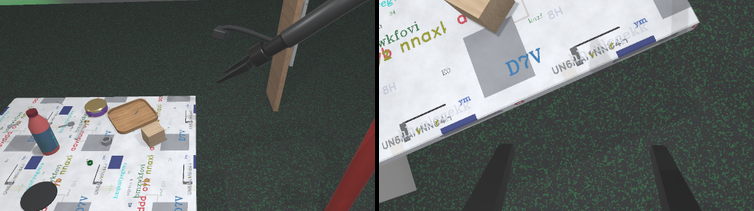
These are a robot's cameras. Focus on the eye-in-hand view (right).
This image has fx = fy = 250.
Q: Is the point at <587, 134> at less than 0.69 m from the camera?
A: no
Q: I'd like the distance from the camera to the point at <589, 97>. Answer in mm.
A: 1172 mm
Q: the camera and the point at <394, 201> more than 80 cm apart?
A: yes
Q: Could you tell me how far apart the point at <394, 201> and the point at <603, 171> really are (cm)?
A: 102.2 cm
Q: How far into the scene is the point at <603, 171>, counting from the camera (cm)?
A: 113.6 cm
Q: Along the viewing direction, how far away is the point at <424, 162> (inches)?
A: 49.6 in
